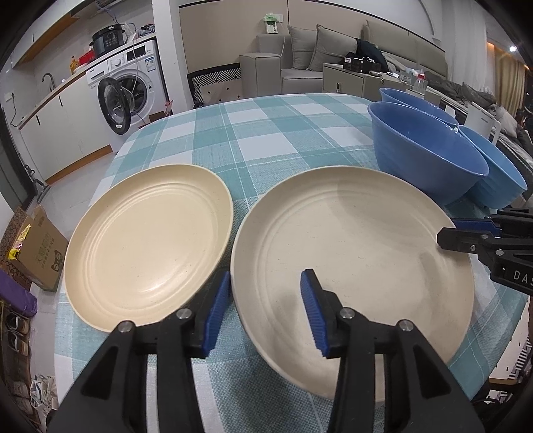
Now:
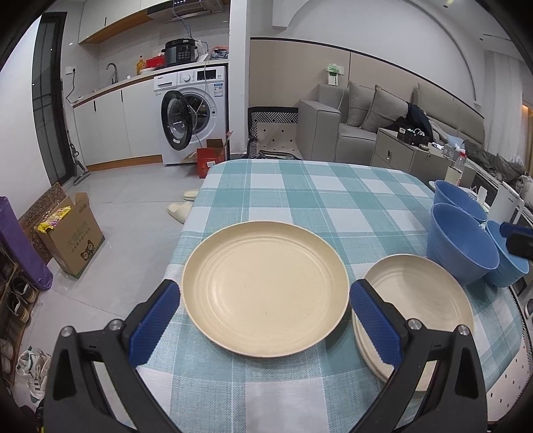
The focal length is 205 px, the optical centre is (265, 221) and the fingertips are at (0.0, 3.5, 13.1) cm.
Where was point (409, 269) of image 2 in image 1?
[348, 187]
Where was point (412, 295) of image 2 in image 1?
[356, 225]
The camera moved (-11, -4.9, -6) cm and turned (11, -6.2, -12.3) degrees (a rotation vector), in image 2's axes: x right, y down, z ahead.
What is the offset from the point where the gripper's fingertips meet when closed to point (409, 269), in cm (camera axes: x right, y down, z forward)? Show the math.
Match in image 1: (348, 187)
Lens distortion: too large to triangulate
Depth by eye ≈ 24.3 cm
Right of the camera ≈ 21.6 cm
Down from the camera ≈ 7.2 cm
Offset = (right, down, depth) − fingertips = (21.6, 7.2, 24.3) − (0.0, 3.5, 13.1) = (21.6, 3.7, 11.2) cm
Between the fingers? no
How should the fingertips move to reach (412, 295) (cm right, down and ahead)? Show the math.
Match in image 1: (356, 225)
Lens distortion: too large to triangulate
Depth by eye ≈ 22.0 cm
Right of the camera ≈ 20.8 cm
Down from the camera ≈ 10.6 cm
Offset = (right, down, depth) − fingertips = (20.8, 10.6, 22.0) − (0.0, 3.5, 13.1) = (20.8, 7.1, 8.9) cm
Between the fingers? no
